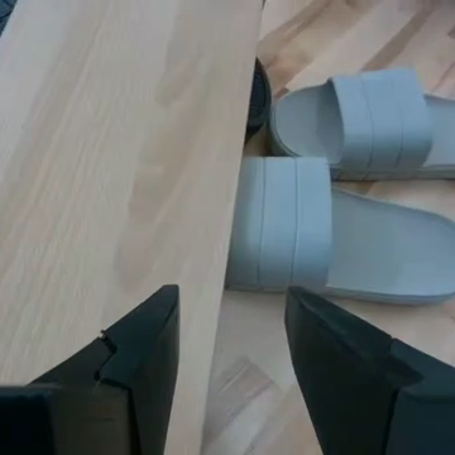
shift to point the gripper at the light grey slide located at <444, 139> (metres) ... right by 0.210; up by 0.009
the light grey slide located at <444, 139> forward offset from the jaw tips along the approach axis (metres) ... 0.274
